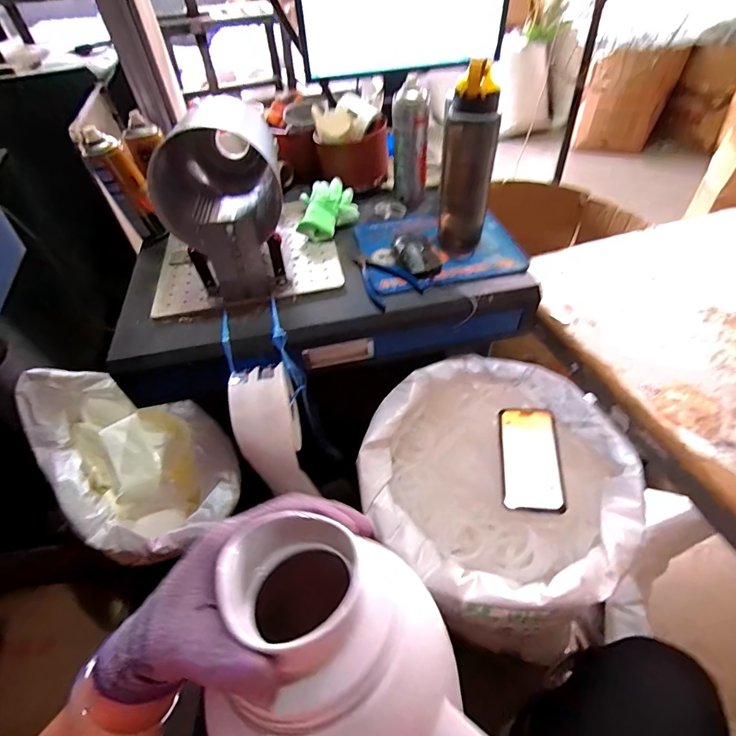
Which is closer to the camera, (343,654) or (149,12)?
(343,654)

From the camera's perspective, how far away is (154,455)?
2.477ft

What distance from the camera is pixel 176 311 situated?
2.011 ft

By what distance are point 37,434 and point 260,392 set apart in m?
0.50

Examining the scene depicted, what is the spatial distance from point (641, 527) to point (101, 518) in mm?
837

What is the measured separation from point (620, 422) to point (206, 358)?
0.63m

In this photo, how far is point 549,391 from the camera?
64.9cm

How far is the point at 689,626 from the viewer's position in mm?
668

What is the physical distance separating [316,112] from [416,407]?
22.53 inches

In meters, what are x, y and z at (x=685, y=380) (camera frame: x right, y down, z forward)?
(0.446, 0.018, 0.567)

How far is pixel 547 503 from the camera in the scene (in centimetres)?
55.8

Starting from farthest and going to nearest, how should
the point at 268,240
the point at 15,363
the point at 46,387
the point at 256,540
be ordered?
the point at 15,363, the point at 46,387, the point at 268,240, the point at 256,540

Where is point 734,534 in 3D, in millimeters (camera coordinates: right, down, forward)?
(417, 190, 460)

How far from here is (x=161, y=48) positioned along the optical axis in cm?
68.9

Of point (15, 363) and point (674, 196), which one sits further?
point (674, 196)

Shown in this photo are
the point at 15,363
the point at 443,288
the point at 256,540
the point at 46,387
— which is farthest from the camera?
the point at 15,363

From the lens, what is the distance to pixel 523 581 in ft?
1.67

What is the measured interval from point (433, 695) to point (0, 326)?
3.508 ft

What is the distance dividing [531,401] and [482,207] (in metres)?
0.32

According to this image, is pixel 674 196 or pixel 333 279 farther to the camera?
pixel 674 196

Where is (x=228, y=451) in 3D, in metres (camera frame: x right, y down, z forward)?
(-0.263, 0.158, 0.762)

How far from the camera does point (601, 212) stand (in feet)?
4.10

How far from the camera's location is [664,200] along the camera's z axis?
2.10m
